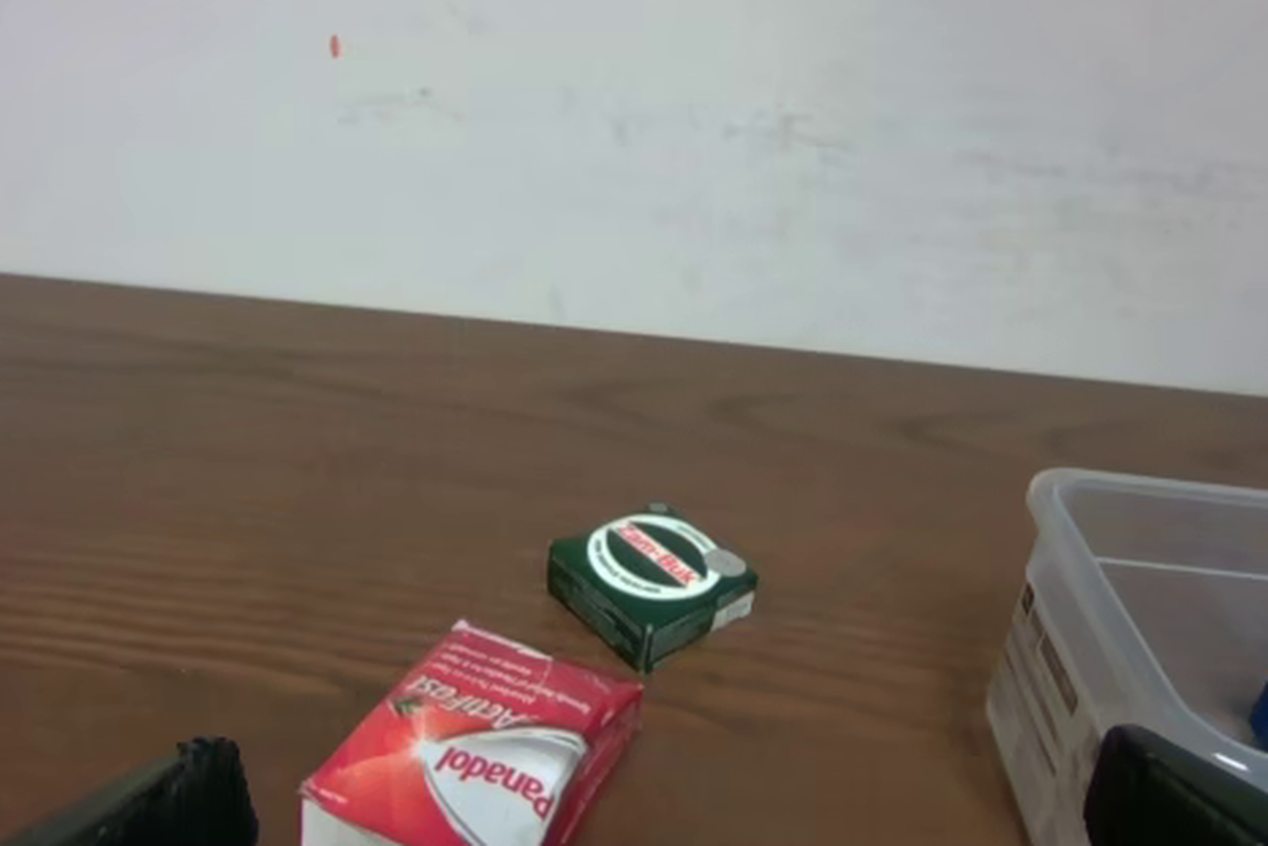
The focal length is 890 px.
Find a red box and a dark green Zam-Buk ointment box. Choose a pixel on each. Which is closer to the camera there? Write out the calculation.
Red box: pixel (453, 792), depth ~ 24.6 cm
Dark green Zam-Buk ointment box: pixel (651, 583), depth ~ 34.7 cm
Comparison: 24.6 < 34.7
Closer: red box
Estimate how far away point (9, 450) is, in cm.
43.3
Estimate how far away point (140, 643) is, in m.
0.332
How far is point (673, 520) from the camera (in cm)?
38.2
